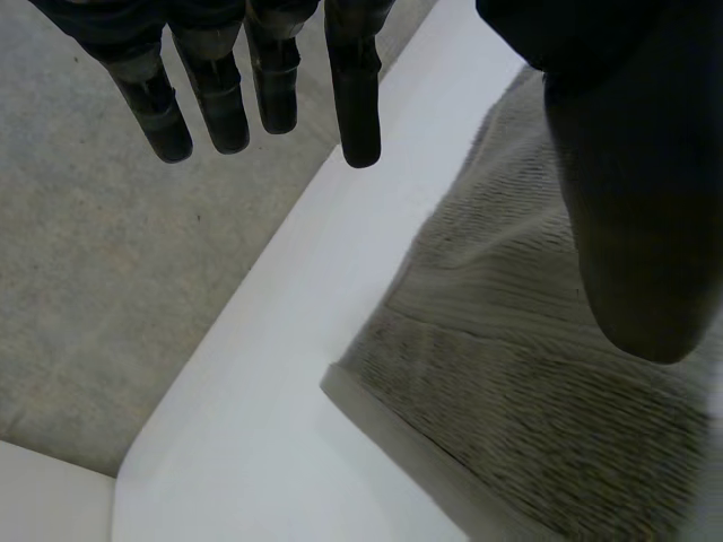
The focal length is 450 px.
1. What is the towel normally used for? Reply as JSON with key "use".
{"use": "drying things"}
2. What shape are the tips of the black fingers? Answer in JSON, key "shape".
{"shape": "rounded"}
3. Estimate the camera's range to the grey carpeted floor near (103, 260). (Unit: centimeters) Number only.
56.0
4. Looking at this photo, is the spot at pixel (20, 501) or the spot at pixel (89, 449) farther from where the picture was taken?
spot at pixel (89, 449)
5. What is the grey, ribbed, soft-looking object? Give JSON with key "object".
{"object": "towel"}
